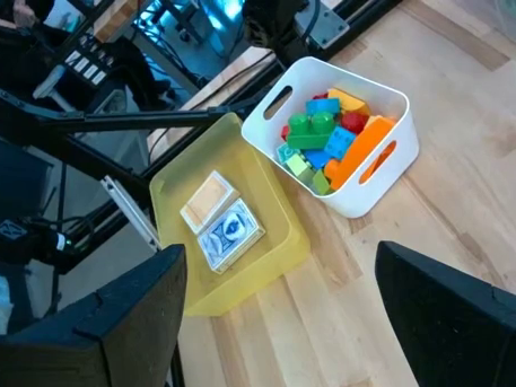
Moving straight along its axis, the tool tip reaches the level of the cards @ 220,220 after 39.5 centimetres.
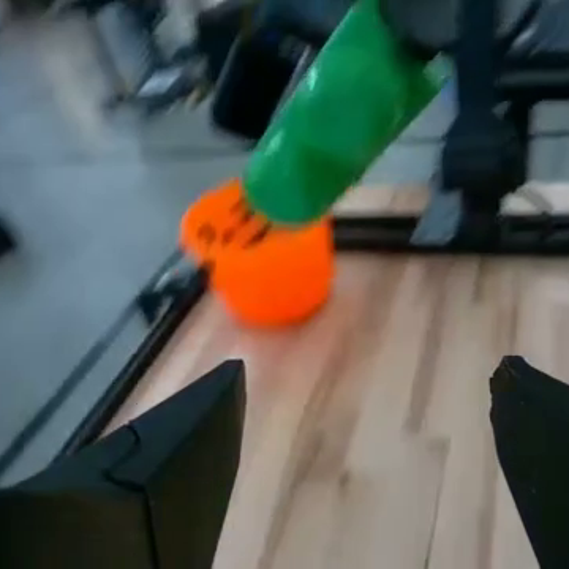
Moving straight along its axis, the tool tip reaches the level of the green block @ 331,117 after 3.7 centimetres.
